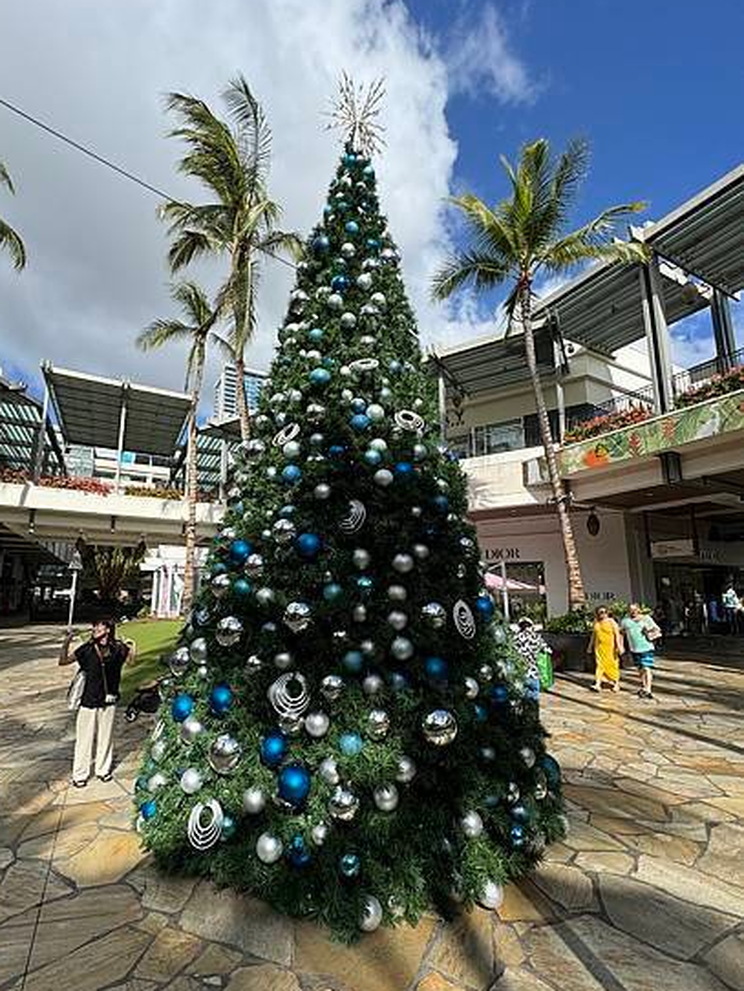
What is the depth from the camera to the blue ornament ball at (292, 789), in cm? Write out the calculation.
Edges: (294, 764), (294, 809)
Real span across the line of sight ≈ 23.1 cm
Span in pixels = 809 - 764 = 45 px
Focal length ≈ 510 px
Depth = focal length · real span / span in pixels = 510 · 23.1 / 45 = 261.8 cm
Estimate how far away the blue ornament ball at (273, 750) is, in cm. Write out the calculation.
Edges: (273, 733), (273, 767)
Real span across the line of sight ≈ 18.2 cm
Span in pixels = 767 - 733 = 34 px
Depth = focal length · real span / span in pixels = 510 · 18.2 / 34 = 273.0 cm
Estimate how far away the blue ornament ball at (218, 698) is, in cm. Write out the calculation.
Edges: (221, 683), (221, 717)
Real span across the line of sight ≈ 19.1 cm
Span in pixels = 717 - 683 = 34 px
Depth = focal length · real span / span in pixels = 510 · 19.1 / 34 = 286.5 cm
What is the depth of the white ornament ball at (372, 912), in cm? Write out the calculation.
Edges: (370, 896), (370, 933)
Real span across the line of sight ≈ 18.6 cm
Span in pixels = 933 - 896 = 37 px
Depth = focal length · real span / span in pixels = 510 · 18.6 / 37 = 256.4 cm
